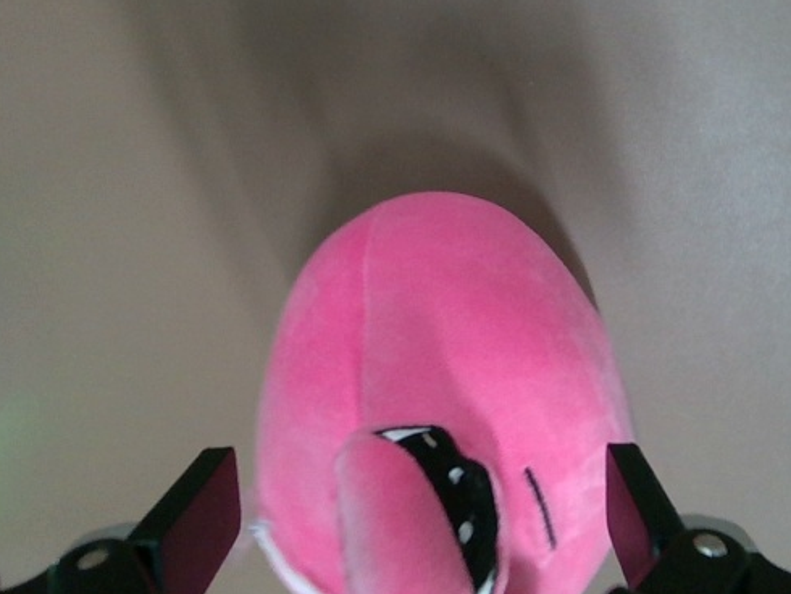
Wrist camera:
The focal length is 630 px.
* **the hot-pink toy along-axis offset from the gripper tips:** 21 millimetres
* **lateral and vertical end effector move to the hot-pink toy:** 5 millimetres right, 5 millimetres up
